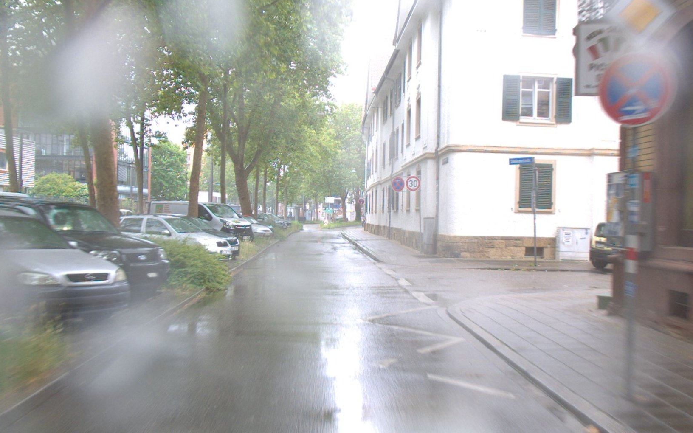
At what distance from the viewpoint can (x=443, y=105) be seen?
26.2 m

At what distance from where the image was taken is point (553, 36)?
19.3ft

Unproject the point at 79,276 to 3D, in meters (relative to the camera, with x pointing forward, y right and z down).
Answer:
(8.10, -3.17, 0.68)

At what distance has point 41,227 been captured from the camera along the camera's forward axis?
8.08 meters

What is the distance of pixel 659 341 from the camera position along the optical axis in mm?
8203

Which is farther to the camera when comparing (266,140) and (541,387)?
(266,140)

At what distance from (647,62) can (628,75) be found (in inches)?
6.6

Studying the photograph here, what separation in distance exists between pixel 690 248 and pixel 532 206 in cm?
1635

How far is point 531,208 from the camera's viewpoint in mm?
24422

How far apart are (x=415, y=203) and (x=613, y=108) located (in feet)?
82.8

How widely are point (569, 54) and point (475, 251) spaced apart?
18.6 m

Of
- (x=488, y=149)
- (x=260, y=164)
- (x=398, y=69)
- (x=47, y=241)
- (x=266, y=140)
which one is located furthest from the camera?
(x=260, y=164)

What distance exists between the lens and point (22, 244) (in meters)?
7.94

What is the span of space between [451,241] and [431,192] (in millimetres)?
3497

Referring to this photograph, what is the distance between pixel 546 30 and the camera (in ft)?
19.4

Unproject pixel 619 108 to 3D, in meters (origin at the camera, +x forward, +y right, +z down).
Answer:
(5.78, 2.29, -0.86)

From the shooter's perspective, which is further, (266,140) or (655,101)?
(266,140)

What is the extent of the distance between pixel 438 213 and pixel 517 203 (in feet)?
11.6

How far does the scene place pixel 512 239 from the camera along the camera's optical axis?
2439 centimetres

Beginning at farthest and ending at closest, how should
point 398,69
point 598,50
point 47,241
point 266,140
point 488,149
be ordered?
1. point 266,140
2. point 398,69
3. point 488,149
4. point 47,241
5. point 598,50

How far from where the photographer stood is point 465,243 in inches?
949

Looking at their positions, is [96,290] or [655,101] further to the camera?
[96,290]

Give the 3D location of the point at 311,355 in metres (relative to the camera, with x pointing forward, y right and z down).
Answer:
(7.41, -0.37, 1.44)
